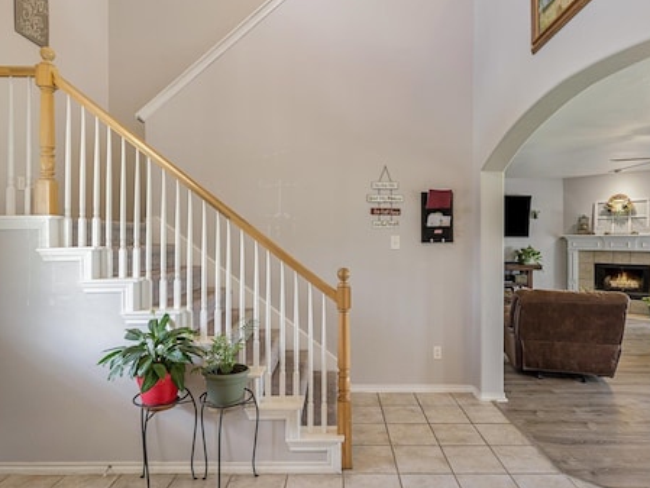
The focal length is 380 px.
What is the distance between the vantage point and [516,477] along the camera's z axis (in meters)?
2.30

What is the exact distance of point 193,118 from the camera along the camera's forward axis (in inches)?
139

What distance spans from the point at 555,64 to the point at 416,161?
1506 mm

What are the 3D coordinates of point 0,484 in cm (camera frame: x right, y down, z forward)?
(-188, 140, 237)

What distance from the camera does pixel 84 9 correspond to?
388 centimetres

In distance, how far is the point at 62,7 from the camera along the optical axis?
3.65 metres

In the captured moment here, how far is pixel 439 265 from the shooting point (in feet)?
11.6

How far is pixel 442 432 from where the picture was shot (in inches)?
112

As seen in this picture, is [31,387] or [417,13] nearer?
[31,387]

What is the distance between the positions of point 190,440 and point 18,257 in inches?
60.7

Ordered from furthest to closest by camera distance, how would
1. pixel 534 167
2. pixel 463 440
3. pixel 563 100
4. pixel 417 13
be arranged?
pixel 534 167, pixel 417 13, pixel 463 440, pixel 563 100

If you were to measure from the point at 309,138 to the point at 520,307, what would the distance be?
8.71 feet

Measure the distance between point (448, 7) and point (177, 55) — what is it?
2833mm

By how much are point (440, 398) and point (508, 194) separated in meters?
5.46

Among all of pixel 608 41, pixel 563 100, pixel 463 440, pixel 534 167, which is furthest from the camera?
pixel 534 167

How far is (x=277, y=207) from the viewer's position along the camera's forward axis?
139 inches

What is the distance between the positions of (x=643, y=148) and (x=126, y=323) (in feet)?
22.2

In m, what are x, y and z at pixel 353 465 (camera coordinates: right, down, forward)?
(0.19, 1.39, 2.45)

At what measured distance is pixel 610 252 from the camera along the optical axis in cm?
722

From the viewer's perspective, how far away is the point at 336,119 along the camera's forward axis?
3.51m

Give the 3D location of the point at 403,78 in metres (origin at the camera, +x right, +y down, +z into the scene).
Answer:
(0.73, -1.53, 3.47)

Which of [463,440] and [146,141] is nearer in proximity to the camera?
[463,440]

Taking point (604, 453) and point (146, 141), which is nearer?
point (604, 453)
